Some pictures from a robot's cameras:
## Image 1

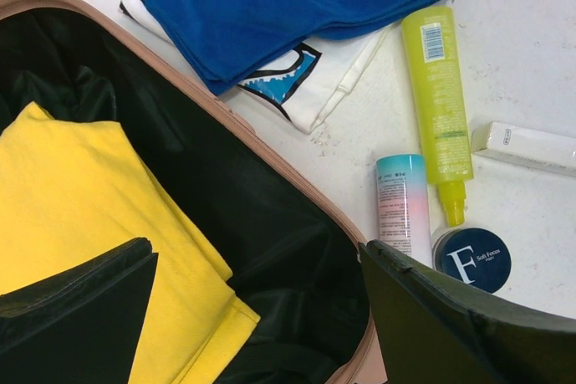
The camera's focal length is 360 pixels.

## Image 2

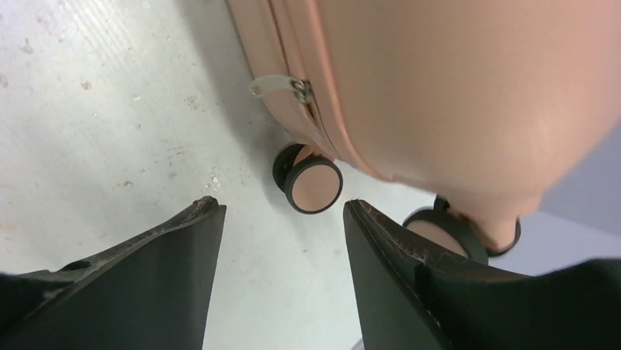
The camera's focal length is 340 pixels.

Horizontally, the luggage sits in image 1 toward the left.
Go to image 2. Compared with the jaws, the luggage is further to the right in the image.
